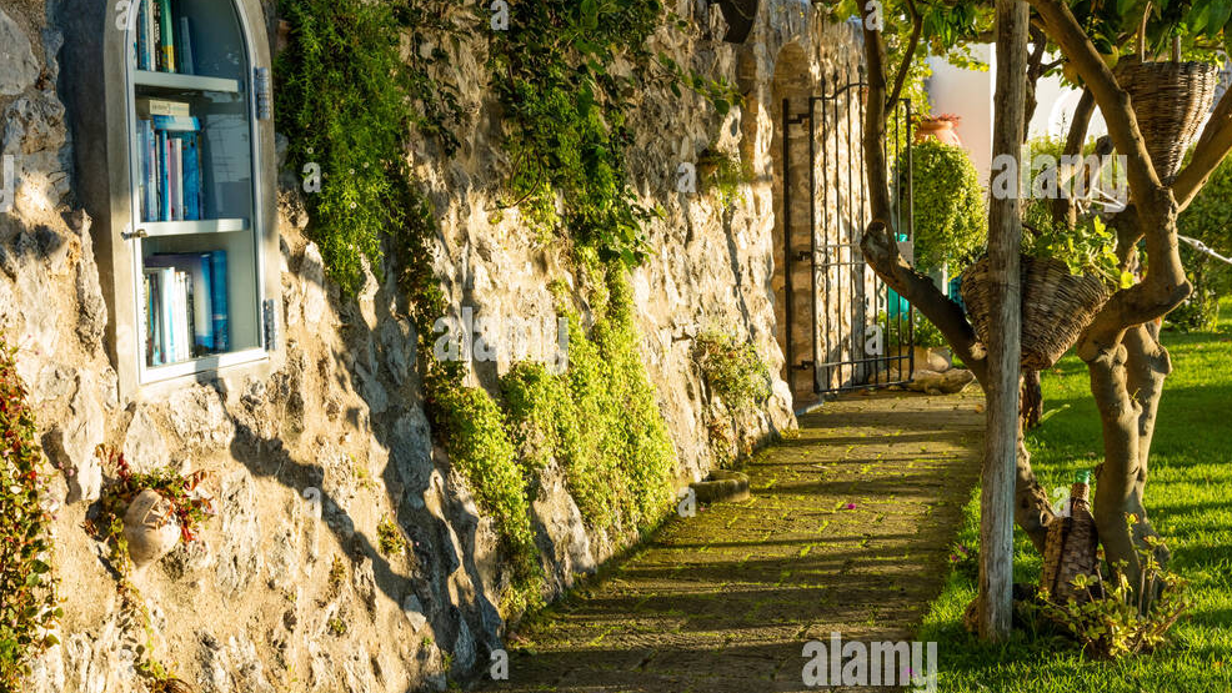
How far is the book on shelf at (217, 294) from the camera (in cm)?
466.0
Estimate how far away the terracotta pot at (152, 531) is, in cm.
386.1
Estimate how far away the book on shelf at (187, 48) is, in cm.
450.4
